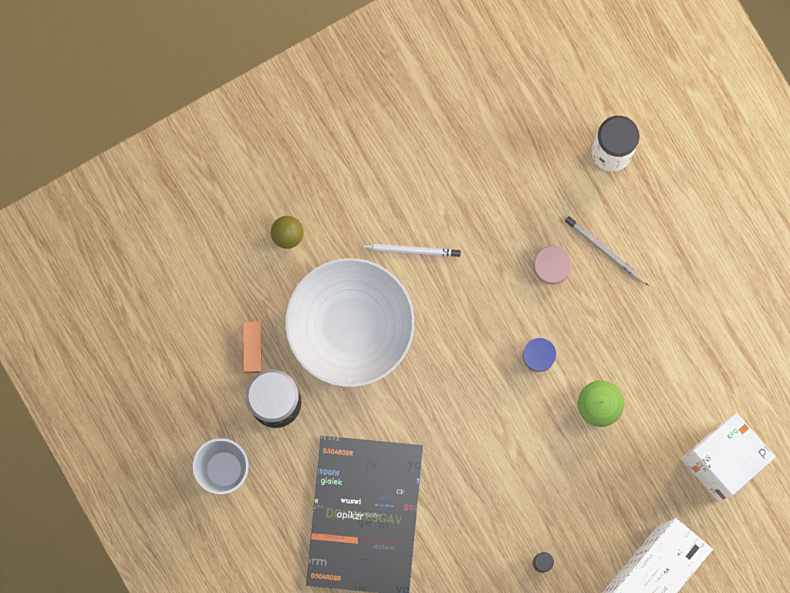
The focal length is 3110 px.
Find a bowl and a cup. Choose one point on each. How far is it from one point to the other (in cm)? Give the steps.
Bowl: at (349, 322), depth ≈ 401.7 cm
Cup: at (221, 465), depth ≈ 399.8 cm
Difference across the image ≈ 24.8 cm
Depth difference = 401.7 − 399.8 = 1.9 cm
Distance = √(difference across the image² + depth difference²) = √(24.8² + 1.9²) = 24.9 cm
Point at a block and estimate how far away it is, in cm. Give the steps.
Position in the image: (251, 347)
Edge pixels: (251, 322), (251, 372)
Size in pixels = 372 − 322 = 50 px
True size ≈ 6.5 cm
Distance = focal length × true size / size in pixels = 3110 × 6.5 / 50 = 404.3 cm
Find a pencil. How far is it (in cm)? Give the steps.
Position in the image: (604, 249)
Edge pixels: (566, 218), (648, 285)
Size in pixels = √((648 − 566)² + (285 − 218)²) = 106 px
True size ≈ 13.7 cm
Distance = focal length × true size / size in pixels = 3110 × 13.7 / 106 = 402.0 cm
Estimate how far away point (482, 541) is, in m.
3.990
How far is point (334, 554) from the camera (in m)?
3.977
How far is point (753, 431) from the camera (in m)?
4.004
